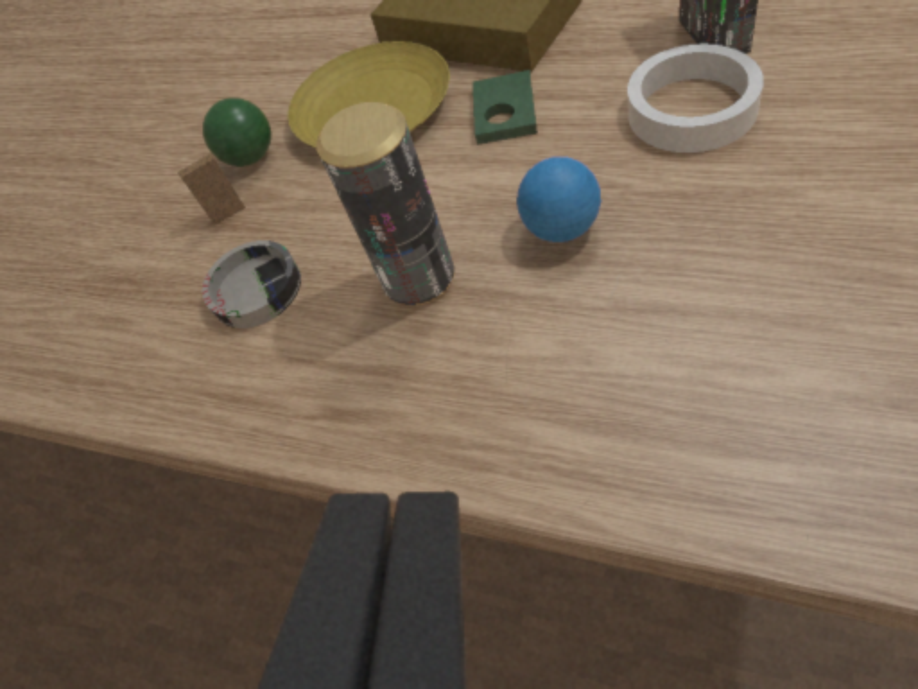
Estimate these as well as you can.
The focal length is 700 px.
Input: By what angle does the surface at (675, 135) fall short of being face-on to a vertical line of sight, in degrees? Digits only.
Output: 89
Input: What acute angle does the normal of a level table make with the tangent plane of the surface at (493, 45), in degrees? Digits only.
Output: 0
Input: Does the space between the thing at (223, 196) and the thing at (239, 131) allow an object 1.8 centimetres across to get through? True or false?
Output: true
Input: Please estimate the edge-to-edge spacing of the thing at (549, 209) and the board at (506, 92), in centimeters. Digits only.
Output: 8.1
